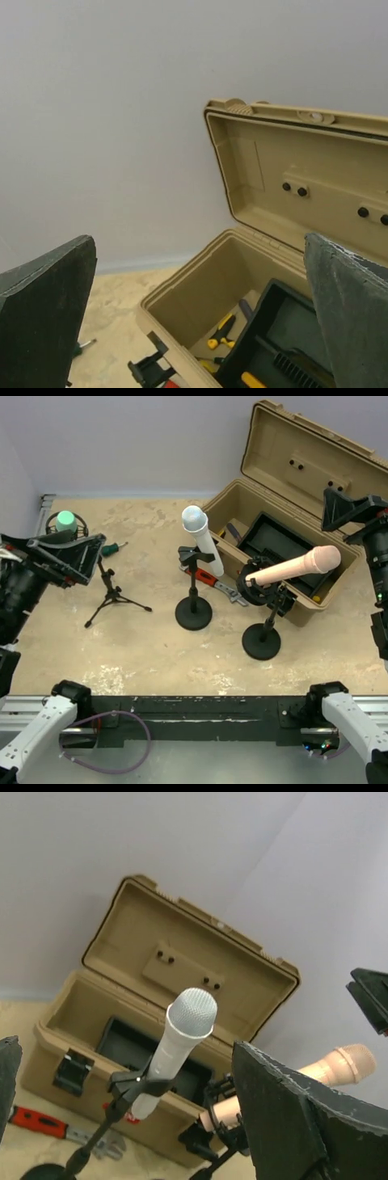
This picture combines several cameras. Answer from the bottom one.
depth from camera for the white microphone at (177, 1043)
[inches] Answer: Around 13.8 inches
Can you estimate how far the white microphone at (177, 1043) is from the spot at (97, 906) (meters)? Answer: Around 0.535 meters
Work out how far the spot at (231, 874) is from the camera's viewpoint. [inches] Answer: Around 38.0 inches
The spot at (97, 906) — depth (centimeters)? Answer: Around 78.2 centimeters
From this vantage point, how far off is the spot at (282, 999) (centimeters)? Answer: Around 80.6 centimeters
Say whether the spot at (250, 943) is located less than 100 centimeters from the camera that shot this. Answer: Yes
